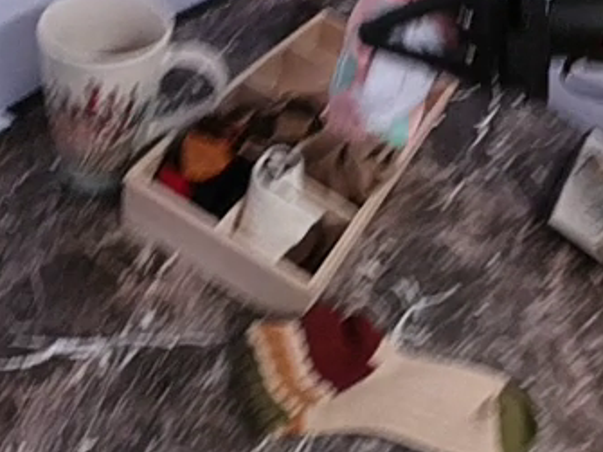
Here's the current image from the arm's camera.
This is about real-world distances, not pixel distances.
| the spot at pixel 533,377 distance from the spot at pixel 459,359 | 6.9 cm |
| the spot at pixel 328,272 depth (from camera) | 42.1 cm |
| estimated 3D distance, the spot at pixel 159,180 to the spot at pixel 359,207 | 15.3 cm |
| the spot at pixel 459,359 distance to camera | 46.4 cm |
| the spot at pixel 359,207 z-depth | 47.4 cm |
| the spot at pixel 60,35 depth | 40.9 cm |
